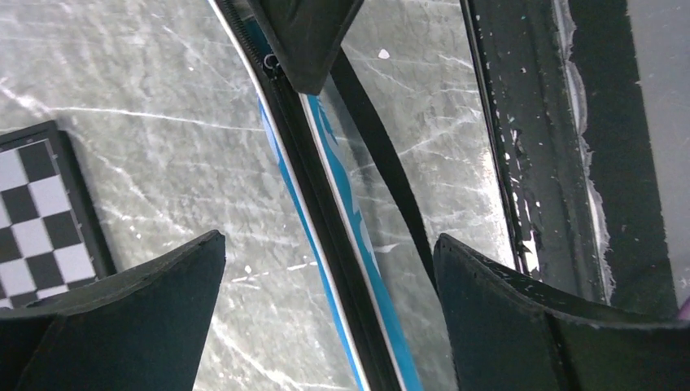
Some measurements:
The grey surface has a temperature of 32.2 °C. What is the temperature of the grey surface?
The grey surface is at 32.2 °C.
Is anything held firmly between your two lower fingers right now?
No, the two lower fingers are open with nothing gripped between them.
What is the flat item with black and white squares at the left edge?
A checkerboard pattern board
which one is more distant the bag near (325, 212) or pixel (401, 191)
Pixel (401, 191)
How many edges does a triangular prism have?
Nine edges
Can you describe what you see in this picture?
Dark gripper fingers reach over a grey, marble-like surface where a blue and white zippered item with a black strap lies, with part of a checkerboard at the left.
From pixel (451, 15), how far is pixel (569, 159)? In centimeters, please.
16.2cm
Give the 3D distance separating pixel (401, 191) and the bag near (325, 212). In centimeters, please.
19.0cm
